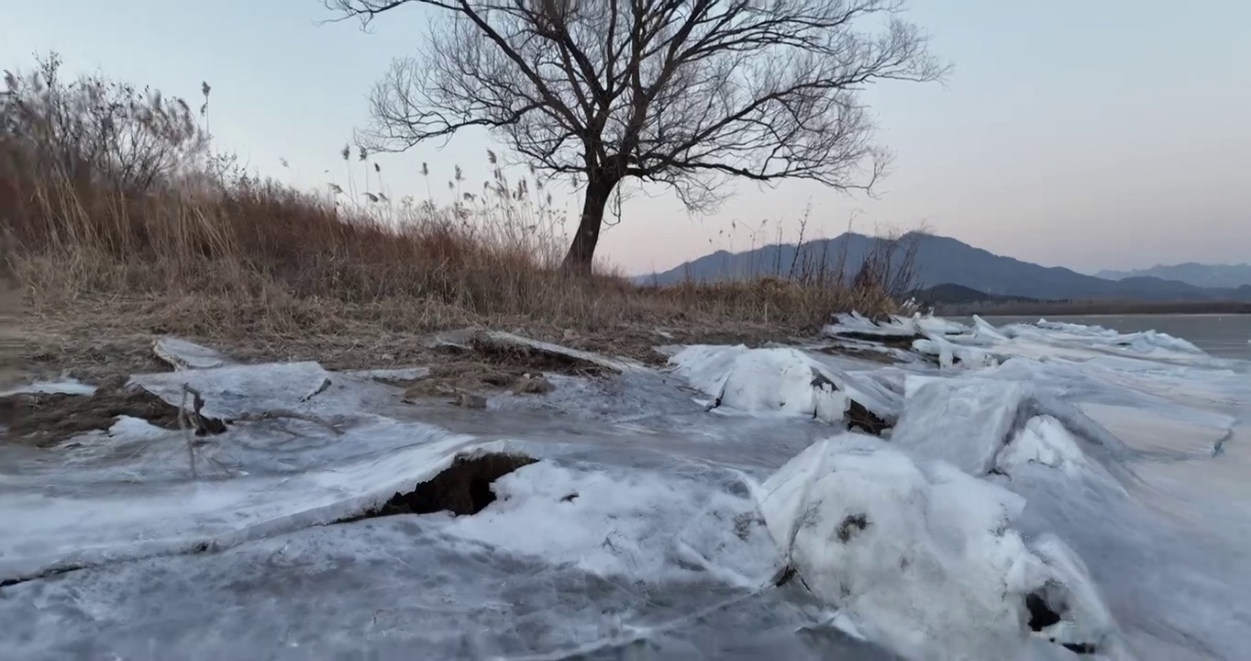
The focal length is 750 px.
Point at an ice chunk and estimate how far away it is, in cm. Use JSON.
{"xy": [241, 387], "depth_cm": 373.9}
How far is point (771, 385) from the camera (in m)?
4.501
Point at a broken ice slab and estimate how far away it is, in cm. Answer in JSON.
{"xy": [958, 420], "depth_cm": 334.8}
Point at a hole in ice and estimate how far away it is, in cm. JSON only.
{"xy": [452, 487], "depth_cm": 270.4}
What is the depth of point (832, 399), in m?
4.258
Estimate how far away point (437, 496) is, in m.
2.664
